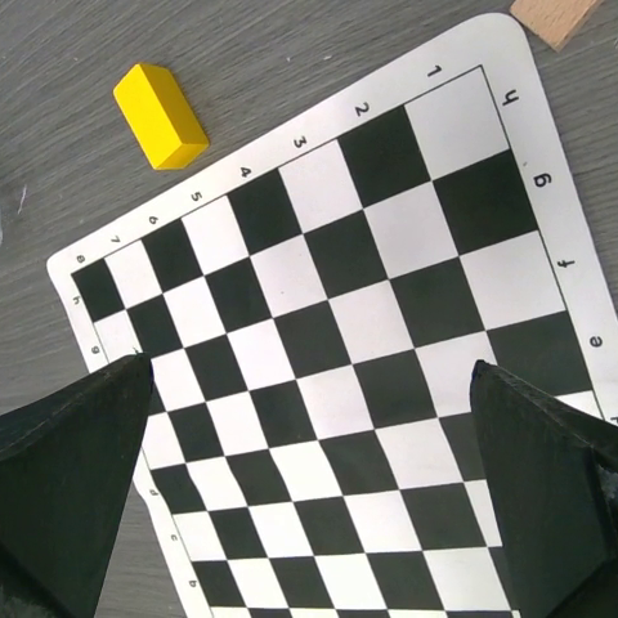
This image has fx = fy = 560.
What left-right shift would put the TCP in line with the chessboard near x=366, y=256? [centimetres] Number only. Positive means right.
+2.7
State the distance between the gripper fingertips and the yellow block near x=153, y=106. [centimetres] Number only.
20.7
Looking at this photo, what's the depth of the chessboard near x=366, y=256? [centimetres] Number only.
28.1
